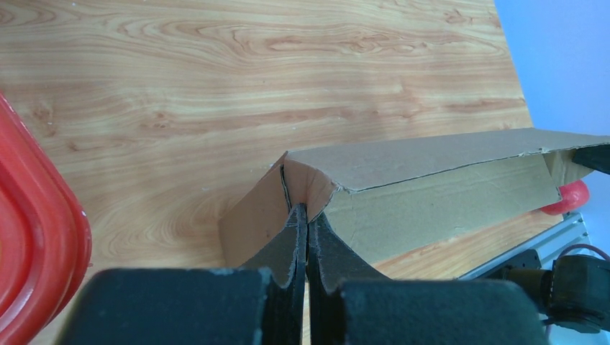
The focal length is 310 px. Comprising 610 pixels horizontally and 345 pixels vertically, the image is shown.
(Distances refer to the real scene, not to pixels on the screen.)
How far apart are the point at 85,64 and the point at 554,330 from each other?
75.8 centimetres

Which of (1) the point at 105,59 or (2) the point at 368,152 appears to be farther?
(1) the point at 105,59

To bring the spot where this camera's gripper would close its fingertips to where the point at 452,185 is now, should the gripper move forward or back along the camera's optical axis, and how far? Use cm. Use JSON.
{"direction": "forward", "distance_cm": 7.4}

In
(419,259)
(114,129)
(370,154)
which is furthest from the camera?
(419,259)

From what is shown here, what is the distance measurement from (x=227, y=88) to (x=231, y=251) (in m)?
0.18

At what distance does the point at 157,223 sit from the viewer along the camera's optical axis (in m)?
0.29

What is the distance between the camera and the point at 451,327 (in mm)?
30

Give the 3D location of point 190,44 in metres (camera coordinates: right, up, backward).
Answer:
(-0.131, 0.143, -0.335)

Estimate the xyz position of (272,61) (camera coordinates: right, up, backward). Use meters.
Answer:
(-0.047, 0.139, -0.379)

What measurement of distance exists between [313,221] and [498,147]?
0.16 m

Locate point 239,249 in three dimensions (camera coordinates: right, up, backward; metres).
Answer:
(-0.057, -0.059, -0.249)

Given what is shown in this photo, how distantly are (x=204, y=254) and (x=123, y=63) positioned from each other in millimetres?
203

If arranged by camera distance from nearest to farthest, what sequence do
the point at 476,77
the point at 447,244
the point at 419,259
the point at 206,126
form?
the point at 206,126 → the point at 419,259 → the point at 447,244 → the point at 476,77

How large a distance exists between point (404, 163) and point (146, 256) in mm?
242

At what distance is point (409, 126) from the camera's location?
46.6 cm

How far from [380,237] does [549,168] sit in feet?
0.65

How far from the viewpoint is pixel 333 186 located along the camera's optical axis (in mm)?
123

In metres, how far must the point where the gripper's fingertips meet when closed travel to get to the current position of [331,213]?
0.03

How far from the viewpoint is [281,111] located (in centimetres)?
37.2

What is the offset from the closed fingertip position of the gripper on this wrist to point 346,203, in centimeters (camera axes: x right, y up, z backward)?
(2.3, 0.1, -3.5)

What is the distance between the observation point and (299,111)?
1.257ft

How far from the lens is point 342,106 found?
0.41 meters

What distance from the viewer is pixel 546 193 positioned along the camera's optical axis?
27.0 cm

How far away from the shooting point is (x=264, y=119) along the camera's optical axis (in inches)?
14.13

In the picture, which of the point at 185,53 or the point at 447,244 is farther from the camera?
the point at 447,244

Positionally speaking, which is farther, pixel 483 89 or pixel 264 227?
pixel 483 89

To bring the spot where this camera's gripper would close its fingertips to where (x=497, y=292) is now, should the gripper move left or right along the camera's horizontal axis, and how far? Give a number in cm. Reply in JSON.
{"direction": "right", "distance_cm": 2.1}
